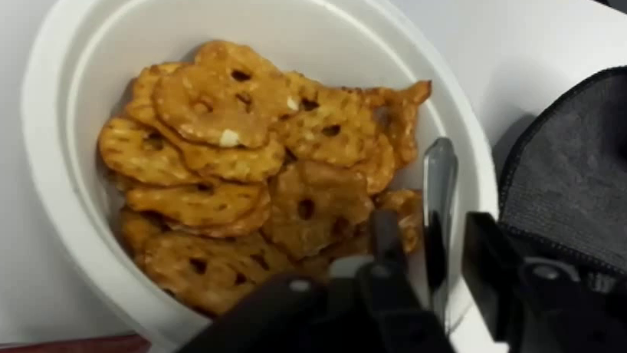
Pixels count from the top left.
[request] Point to the pretzel-crisp bowl.
[reply] (324, 39)
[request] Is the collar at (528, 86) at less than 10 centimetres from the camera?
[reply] I can't tell, because I don't see any collar.
